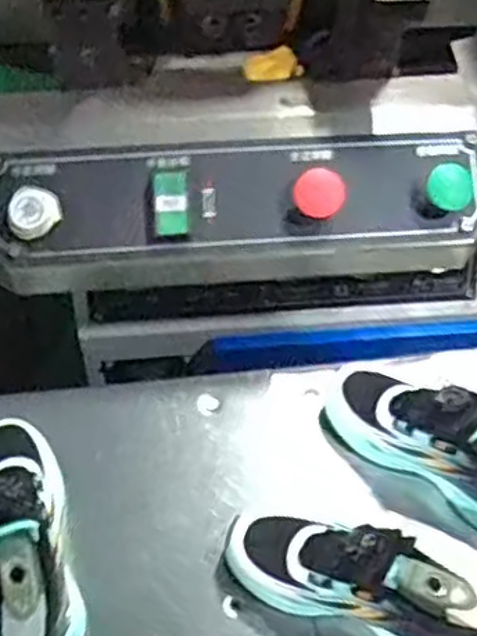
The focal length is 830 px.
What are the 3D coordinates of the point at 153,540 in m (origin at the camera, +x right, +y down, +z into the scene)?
(-0.070, 0.183, 0.688)

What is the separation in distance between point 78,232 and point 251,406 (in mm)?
221

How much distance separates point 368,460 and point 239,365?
0.237 meters

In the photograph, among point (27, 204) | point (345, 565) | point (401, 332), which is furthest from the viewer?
point (401, 332)

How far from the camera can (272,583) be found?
0.632 m

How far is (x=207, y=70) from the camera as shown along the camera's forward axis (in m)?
0.723

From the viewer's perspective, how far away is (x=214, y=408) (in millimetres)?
744

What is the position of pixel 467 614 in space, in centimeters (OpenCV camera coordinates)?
(15.9, 20.5, 58.3)

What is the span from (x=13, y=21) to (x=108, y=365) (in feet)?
1.253

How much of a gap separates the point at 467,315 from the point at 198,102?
1.290ft

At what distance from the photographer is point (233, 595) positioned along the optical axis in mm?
667

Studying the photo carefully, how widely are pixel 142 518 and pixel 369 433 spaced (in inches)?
7.98

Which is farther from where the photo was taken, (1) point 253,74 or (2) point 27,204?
(1) point 253,74

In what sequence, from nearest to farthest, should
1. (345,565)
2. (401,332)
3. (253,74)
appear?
(345,565)
(253,74)
(401,332)

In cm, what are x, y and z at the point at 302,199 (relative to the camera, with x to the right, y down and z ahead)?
(5.2, -9.6, 67.2)

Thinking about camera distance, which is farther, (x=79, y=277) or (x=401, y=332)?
(x=401, y=332)

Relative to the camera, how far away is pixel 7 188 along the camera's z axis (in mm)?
664

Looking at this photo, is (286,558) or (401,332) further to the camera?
(401,332)

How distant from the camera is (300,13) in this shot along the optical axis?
26.11 inches

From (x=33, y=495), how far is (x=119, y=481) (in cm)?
9.8

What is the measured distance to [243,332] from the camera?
0.877 m

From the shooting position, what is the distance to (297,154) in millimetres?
683

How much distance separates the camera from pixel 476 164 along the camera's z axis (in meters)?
0.698
